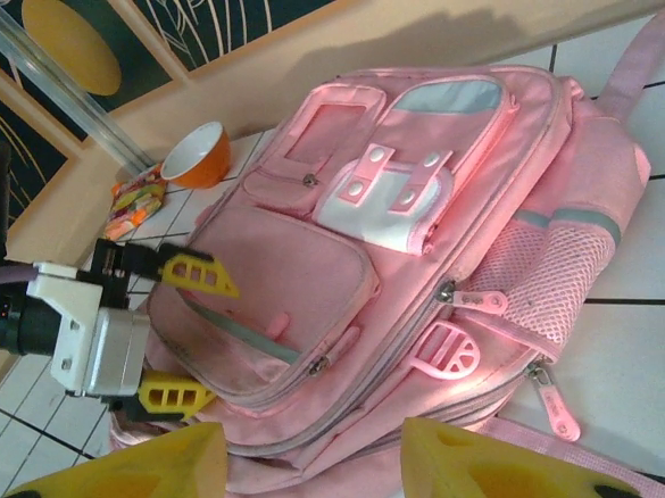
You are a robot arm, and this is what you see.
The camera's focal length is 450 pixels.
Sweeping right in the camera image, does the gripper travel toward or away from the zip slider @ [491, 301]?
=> toward
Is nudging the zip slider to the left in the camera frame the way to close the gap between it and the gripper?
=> yes
